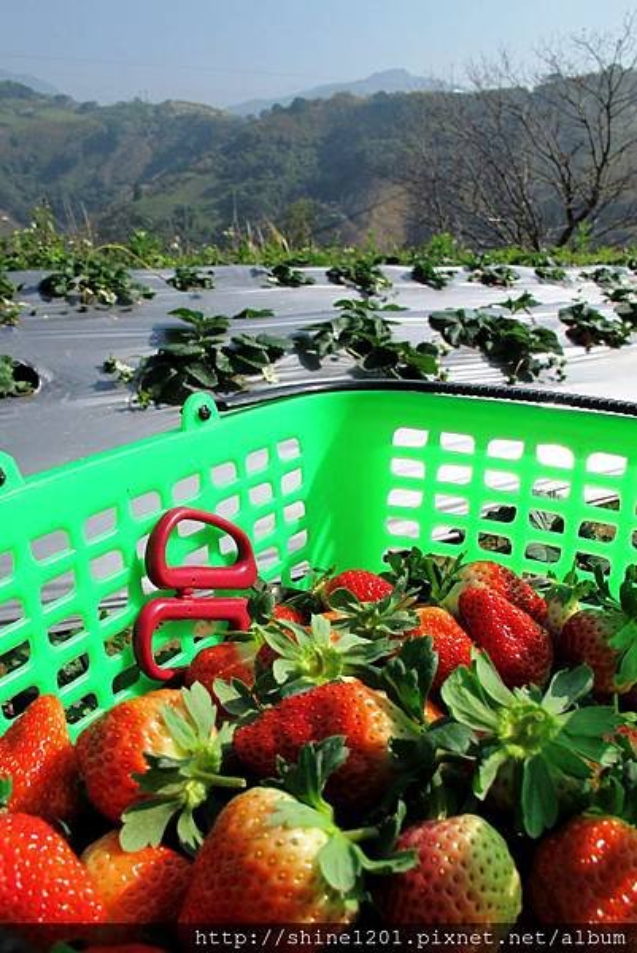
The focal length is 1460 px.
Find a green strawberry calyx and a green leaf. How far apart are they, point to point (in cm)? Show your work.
Green strawberry calyx: pixel (531, 734), depth ~ 34.5 cm
Green leaf: pixel (412, 675), depth ~ 36.4 cm
Offset in the image plane ~ 2.9 cm
Depth offset = 36.4 - 34.5 = 1.9 cm
Total distance = sqrt(offset in the image plane**2 + depth offset**2) = sqrt(2.9**2 + 1.9**2) = 3.5 cm
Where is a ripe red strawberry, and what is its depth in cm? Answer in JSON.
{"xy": [285, 853], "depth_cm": 31.8}
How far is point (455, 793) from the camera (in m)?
0.348
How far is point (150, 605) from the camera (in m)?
0.423
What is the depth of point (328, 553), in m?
0.519
